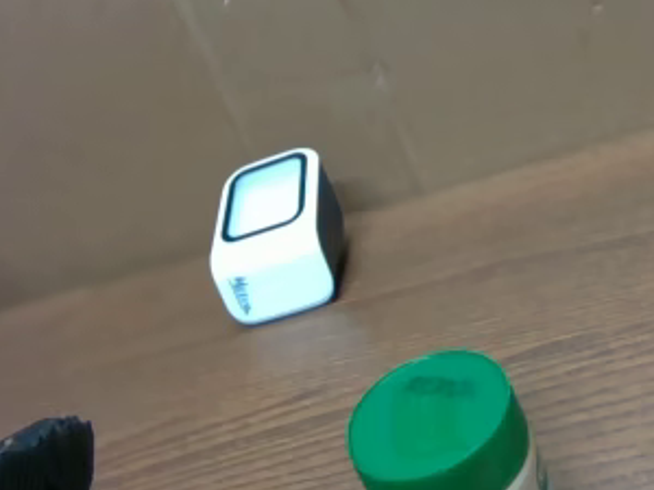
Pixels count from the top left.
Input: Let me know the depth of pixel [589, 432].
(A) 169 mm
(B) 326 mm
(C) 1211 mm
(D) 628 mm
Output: B
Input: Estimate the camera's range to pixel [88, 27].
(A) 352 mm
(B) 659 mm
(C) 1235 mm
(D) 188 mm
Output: B
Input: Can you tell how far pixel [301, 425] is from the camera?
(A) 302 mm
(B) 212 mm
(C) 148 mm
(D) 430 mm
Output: D
